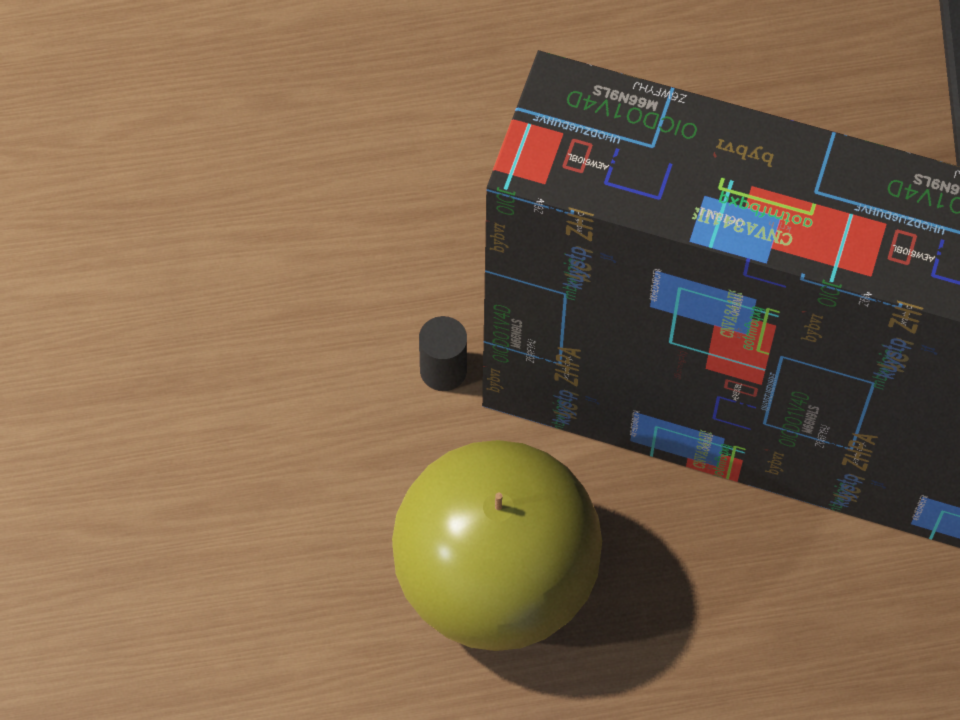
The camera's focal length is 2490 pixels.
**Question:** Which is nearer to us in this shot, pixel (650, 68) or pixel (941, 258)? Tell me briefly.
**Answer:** Pixel (941, 258), it seems.

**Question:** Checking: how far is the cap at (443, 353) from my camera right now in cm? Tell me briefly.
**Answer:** 96.5 cm from the camera.

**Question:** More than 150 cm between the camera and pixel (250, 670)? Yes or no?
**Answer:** no

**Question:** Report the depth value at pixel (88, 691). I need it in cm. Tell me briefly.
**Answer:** Depth: 93.3 cm.

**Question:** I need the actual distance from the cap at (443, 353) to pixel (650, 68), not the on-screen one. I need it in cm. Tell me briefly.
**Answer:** About 17.6 cm, straight-line.

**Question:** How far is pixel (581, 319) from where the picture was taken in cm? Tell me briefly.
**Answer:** That's 89.4 cm.

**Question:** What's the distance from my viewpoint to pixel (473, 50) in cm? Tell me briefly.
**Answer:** Maybe 106.2 cm.

